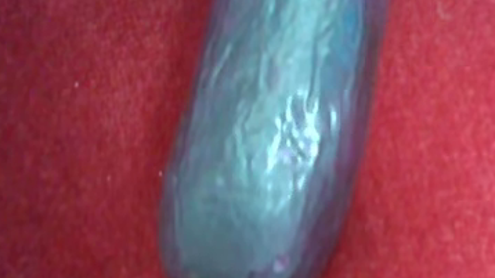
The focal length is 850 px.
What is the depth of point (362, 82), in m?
0.196
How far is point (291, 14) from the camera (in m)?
0.186
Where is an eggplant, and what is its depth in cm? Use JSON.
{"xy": [263, 166], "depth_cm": 18.6}
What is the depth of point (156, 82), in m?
0.229
